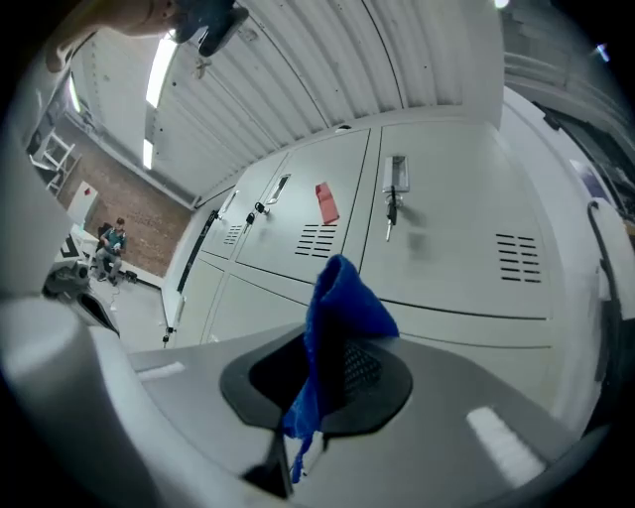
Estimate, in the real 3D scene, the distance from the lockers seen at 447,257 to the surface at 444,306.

2.3 inches

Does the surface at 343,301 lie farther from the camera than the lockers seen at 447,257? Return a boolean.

false

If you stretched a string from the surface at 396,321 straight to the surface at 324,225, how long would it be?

7.1 inches

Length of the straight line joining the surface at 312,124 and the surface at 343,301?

68.8 inches

